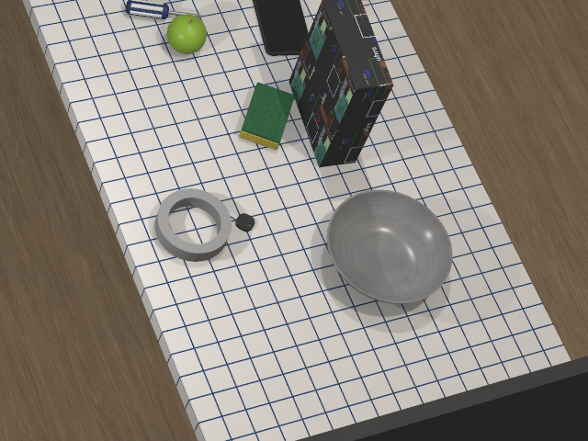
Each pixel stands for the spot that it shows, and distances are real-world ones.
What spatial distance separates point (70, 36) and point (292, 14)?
1.158 feet

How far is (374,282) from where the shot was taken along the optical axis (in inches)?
102.32

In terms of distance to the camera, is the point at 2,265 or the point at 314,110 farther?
the point at 2,265

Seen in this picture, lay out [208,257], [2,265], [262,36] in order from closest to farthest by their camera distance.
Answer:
[208,257] → [262,36] → [2,265]

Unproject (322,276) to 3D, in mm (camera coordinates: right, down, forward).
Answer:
(41, 79, 2589)

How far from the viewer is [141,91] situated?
8.787ft

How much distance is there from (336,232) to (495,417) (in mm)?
455

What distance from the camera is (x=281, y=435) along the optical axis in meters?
2.443

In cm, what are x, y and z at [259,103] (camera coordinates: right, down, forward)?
(-5.1, -17.4, 268.8)

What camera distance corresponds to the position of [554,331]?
2.635m

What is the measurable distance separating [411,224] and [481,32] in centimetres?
122.6

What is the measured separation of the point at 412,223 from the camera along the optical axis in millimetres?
2647

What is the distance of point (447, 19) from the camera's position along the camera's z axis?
378.2cm

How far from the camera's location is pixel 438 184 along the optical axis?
2.722 meters

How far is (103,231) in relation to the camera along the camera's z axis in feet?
10.886

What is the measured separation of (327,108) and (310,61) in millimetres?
84

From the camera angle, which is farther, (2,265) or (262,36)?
(2,265)
